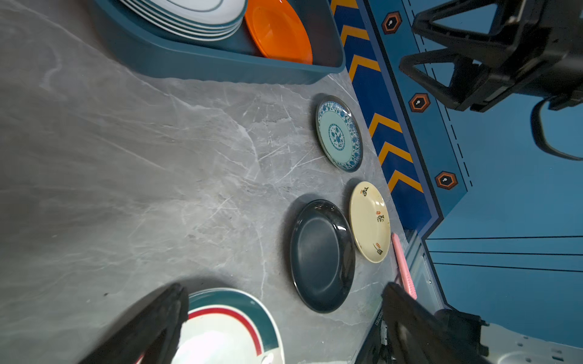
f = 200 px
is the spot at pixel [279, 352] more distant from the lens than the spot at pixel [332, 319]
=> No
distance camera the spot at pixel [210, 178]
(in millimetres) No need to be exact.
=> Approx. 237 mm
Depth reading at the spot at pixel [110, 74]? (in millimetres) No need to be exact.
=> Approx. 195 mm
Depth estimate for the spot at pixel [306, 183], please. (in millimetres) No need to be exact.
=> Approx. 343 mm
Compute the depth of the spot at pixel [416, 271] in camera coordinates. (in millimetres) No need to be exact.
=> Approx. 545 mm
